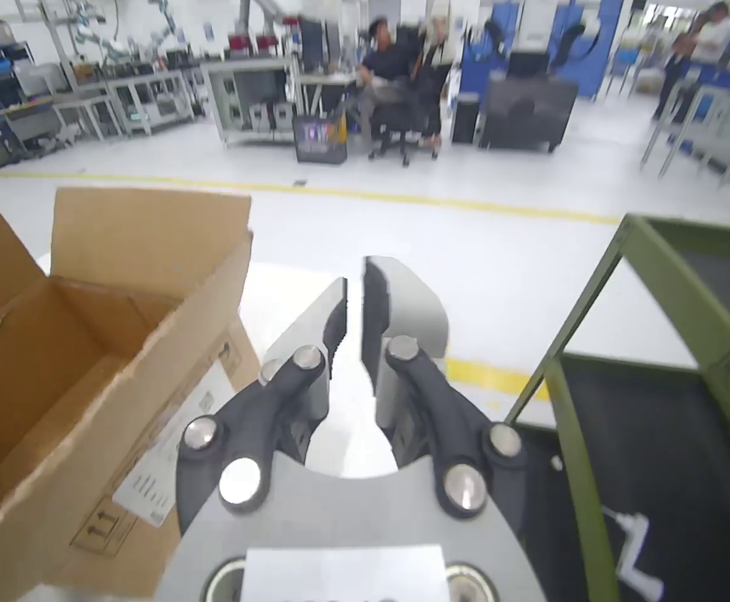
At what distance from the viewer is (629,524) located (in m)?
0.426

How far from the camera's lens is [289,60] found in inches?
104.45

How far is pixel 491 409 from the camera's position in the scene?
3.435ft

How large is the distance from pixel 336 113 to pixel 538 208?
1970 millimetres

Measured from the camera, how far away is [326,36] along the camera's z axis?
2699mm

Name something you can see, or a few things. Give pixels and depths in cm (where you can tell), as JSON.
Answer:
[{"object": "box", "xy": [67, 336], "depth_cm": 40.9}, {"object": "green rack", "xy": [595, 314]}]

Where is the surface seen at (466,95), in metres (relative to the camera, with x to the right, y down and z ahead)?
(1.123, -2.285, 3.130)

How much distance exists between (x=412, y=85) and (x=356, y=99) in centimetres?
75.6

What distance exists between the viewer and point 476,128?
3.270 metres

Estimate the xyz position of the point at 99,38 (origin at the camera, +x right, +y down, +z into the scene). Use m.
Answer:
(-3.488, -3.433, 3.271)

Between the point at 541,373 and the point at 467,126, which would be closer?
the point at 541,373

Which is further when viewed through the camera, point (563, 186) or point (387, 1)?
point (387, 1)

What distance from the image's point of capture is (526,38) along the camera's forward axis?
2701 mm

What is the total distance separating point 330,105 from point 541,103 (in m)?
2.126

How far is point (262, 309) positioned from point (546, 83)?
3.576 meters

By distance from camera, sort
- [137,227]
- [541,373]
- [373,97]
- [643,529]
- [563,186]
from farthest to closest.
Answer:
[373,97] → [563,186] → [541,373] → [643,529] → [137,227]

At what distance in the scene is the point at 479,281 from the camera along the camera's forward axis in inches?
61.27

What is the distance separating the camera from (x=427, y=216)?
6.748ft
